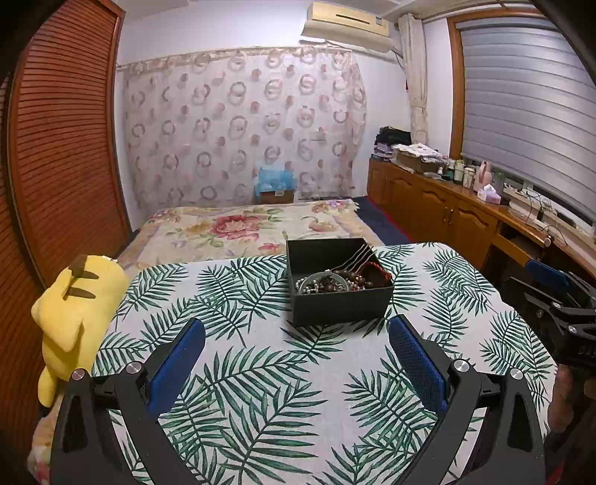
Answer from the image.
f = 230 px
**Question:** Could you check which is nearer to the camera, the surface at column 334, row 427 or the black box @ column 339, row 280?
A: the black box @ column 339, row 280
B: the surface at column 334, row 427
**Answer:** B

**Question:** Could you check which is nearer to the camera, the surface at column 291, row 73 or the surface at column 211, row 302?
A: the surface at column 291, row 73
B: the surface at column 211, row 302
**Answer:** B

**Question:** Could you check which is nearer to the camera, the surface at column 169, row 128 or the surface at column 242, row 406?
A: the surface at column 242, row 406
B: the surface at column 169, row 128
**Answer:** A

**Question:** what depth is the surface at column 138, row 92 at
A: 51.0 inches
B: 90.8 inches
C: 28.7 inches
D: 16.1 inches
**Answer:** A

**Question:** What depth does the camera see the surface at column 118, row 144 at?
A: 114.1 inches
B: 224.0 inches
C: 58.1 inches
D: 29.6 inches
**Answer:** C

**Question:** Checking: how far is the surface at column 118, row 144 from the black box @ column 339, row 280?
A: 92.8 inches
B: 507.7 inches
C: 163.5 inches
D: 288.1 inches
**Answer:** A

